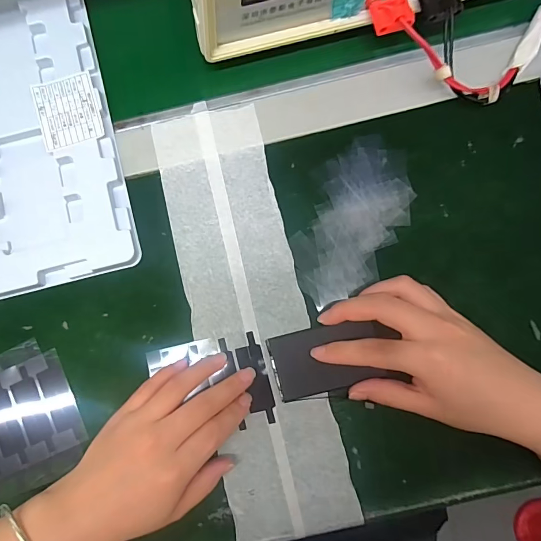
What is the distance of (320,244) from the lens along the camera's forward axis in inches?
12.64

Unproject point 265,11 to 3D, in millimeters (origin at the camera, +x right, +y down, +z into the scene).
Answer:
(-7, -193, 303)

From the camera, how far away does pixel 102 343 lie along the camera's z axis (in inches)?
11.17

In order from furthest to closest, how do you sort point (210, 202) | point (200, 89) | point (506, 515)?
point (506, 515)
point (200, 89)
point (210, 202)

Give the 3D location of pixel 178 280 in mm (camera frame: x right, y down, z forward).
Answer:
(-75, 8, 300)

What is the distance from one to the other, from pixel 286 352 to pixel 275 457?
78 millimetres

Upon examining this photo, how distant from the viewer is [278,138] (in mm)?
332

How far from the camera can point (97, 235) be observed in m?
0.287

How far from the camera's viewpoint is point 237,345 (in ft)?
0.975

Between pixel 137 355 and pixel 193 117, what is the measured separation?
0.661ft

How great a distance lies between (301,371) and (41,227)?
236mm

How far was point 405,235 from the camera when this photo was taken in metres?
0.330

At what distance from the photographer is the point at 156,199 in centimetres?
31.0

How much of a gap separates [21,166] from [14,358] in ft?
0.519

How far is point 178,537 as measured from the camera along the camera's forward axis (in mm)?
265

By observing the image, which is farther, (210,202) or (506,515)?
(506,515)

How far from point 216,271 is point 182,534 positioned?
19.8 centimetres

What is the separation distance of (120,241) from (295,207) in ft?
0.469

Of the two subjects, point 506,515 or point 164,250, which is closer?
point 164,250

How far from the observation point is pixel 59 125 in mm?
297

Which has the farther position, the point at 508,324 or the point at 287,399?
the point at 508,324

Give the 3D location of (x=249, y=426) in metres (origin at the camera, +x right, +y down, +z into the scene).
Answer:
(-0.018, 0.118, 0.287)

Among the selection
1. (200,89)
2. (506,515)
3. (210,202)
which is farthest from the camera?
(506,515)
